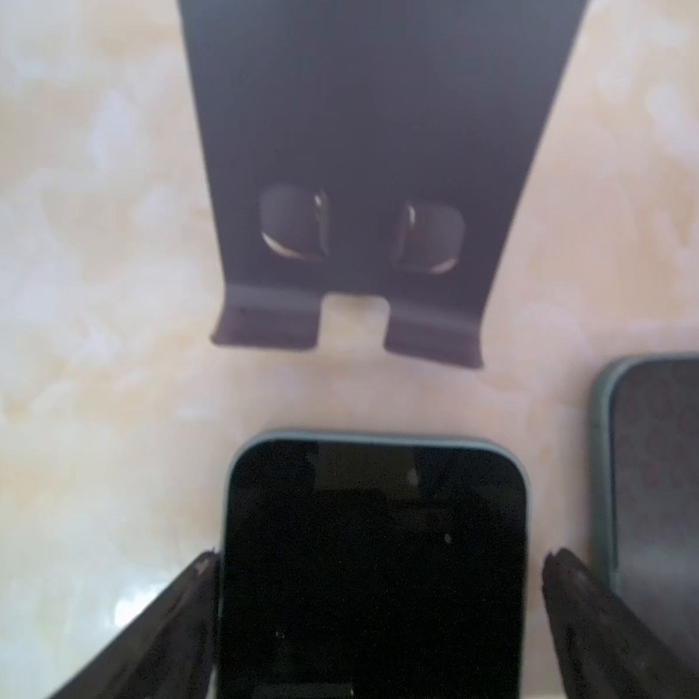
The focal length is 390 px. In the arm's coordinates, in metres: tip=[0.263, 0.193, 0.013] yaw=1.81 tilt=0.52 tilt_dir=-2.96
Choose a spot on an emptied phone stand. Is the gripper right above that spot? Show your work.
Emptied phone stand: at (370, 183)
Going straight down, the gripper lands at: (379, 574)
Offset right in the image ≈ -0.003 m
Offset up in the image ≈ 0.078 m
Image right, in the arm's axes = (cos(yaw), sin(yaw)) = (cos(1.81), sin(1.81)) = (-0.237, 0.972)
Image up, in the arm's axes = (-sin(yaw), cos(yaw)) = (-0.972, -0.237)
Move = offset right × image right + offset up × image up = -0.003 × (-0.237, 0.972) + 0.078 × (-0.972, -0.237) = (-0.075, -0.021) m
New position = tip + move = (0.263, 0.193) + (-0.075, -0.021) = (0.188, 0.172) m
Length of the move = √((-0.075)² + (-0.021)²) = 0.078 m
Lined up (within 0.02 m)? 0.078 ≥ 0.02, so no
